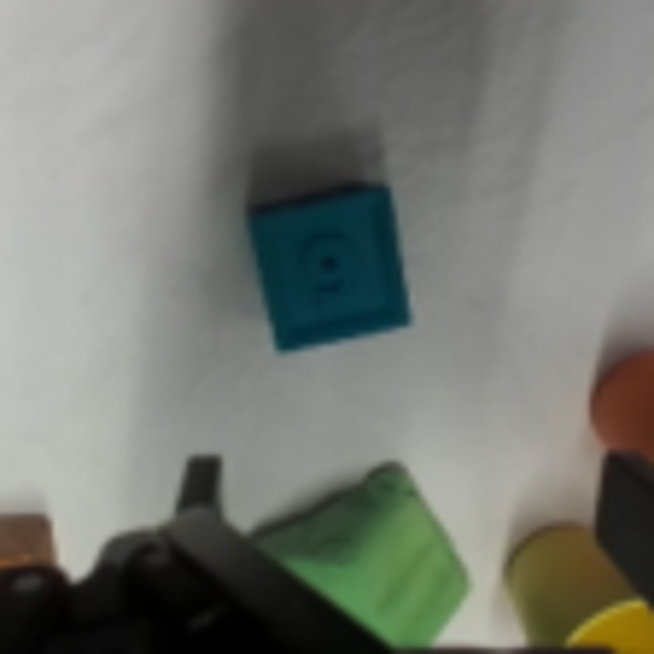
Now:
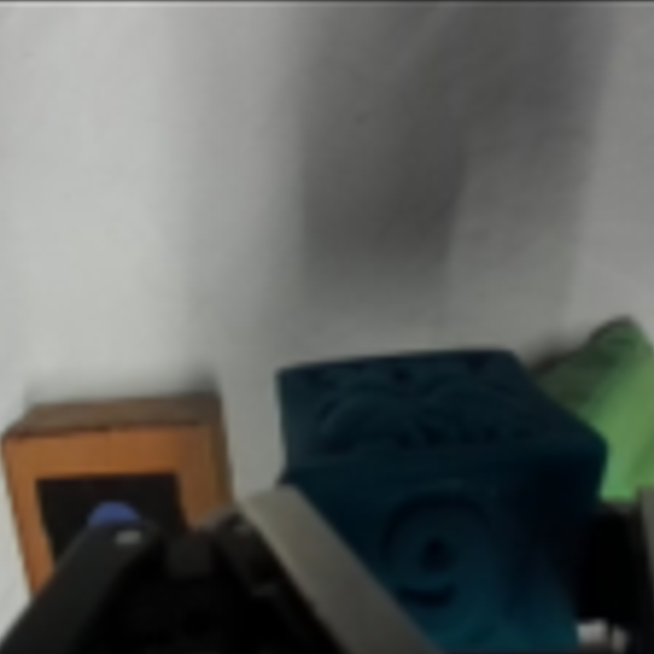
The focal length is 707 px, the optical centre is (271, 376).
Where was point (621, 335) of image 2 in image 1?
[387, 480]
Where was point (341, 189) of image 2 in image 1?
[155, 350]
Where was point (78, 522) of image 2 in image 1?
out of view
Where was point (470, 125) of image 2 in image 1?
[264, 304]
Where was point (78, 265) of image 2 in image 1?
out of view
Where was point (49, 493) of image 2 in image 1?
out of view
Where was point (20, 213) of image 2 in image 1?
out of view
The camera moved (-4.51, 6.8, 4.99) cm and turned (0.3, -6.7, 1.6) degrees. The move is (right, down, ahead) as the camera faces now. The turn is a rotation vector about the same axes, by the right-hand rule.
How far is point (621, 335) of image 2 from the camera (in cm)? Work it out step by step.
Match in image 1: (387, 480)
Lens distortion: small
Without the rotation = (387, 480) rotated by (-0.3, 6.7, -1.6) degrees = (477, 482)
Disparity in y = 482 − 335 = 147 px
Pixels from centre = 482 − 376 = 106 px
Depth = (focal length × move down − pixels from centre × move ahead) / disparity = (707 × 6.8 − 106 × 4.99) / 147 = (4807.6 − 528.94) / 147 = 4278.66 / 147 = 29.1 cm
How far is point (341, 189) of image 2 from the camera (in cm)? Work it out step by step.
Match in image 1: (155, 350)
Lens distortion: small
Without the rotation = (155, 350) rotated by (-0.3, 6.7, -1.6) degrees = (238, 356)
Disparity in y = 356 − 189 = 167 px
Pixels from centre = 356 − 376 = -20 px
Depth = (focal length × move down − pixels from centre × move ahead) / disparity = (707 × 6.8 − (-20) × 4.99) / 167 = (4807.6 − (-99.8)) / 167 = 4907.4 / 167 = 29.4 cm
